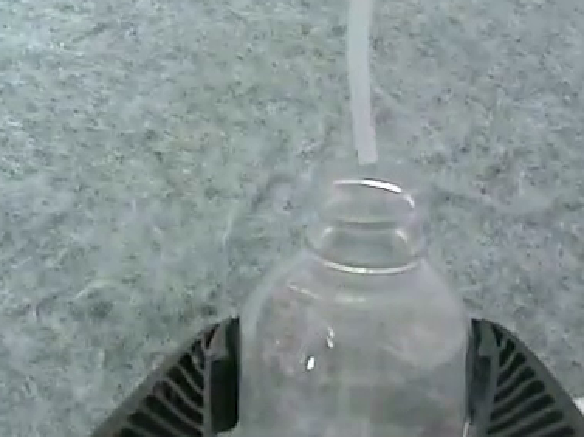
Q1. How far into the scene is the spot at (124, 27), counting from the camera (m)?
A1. approx. 0.287 meters

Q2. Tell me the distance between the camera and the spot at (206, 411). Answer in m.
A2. approx. 0.108 meters

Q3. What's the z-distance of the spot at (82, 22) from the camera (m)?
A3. approx. 0.287 meters

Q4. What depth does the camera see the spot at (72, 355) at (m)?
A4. approx. 0.218 meters

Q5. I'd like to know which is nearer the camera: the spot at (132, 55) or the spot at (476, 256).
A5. the spot at (476, 256)

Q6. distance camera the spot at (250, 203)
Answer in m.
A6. approx. 0.248 meters

